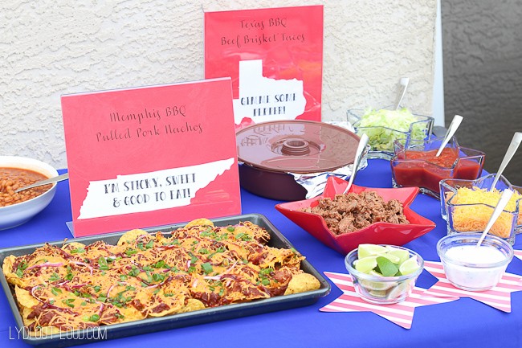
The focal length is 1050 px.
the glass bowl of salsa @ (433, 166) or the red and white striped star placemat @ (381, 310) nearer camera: the red and white striped star placemat
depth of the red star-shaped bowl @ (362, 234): 159 cm
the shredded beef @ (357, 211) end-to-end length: 16 cm
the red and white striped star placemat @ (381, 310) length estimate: 20 cm
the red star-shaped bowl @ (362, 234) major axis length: 25 cm
